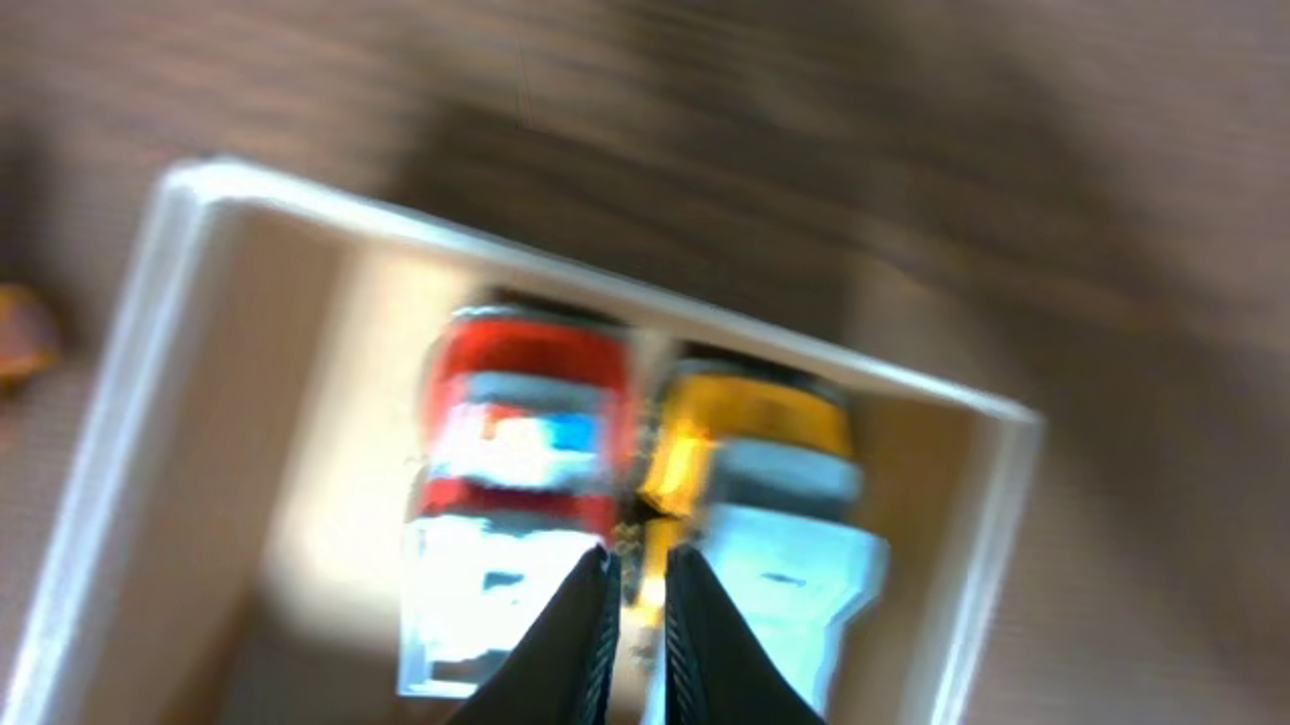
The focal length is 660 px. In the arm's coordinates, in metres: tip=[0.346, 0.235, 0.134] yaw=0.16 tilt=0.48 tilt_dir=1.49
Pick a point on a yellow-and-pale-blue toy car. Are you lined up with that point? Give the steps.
Yellow-and-pale-blue toy car: at (777, 476)
Spot straight below the gripper: (605, 508)
Error right in the image ≈ 0.043 m
Error up in the image ≈ 0.008 m
Image right, in the arm's axes = (cos(yaw), sin(yaw)) = (cos(0.16), sin(0.16)) = (0.987, 0.159)
Image up, in the arm's axes = (-sin(yaw), cos(yaw)) = (-0.159, 0.987)
Move = error right · image right + error up · image up = 0.043 · (0.987, 0.159) + 0.008 · (-0.159, 0.987) = (0.041, 0.015) m
New position = tip + move = (0.346, 0.235) + (0.041, 0.015) = (0.387, 0.250) m
Length of the move = √(0.041² + 0.015²) = 0.044 m
Lined up (within 0.02 m)? 0.044 ≥ 0.02, so no
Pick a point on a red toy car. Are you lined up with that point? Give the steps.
Red toy car: at (529, 413)
Spot straight below the gripper: (605, 508)
Error right in the image ≈ -0.019 m
Error up in the image ≈ 0.024 m
Image right, in the arm's axes = (cos(yaw), sin(yaw)) = (cos(0.16), sin(0.16)) = (0.987, 0.159)
Image up, in the arm's axes = (-sin(yaw), cos(yaw)) = (-0.159, 0.987)
Move = error right · image right + error up · image up = -0.019 · (0.987, 0.159) + 0.024 · (-0.159, 0.987) = (-0.023, 0.021) m
New position = tip + move = (0.346, 0.235) + (-0.023, 0.021) = (0.323, 0.256) m
Length of the move = √((-0.023)² + 0.021²) = 0.031 m
Lined up (within 0.02 m)? 0.031 ≥ 0.02, so no
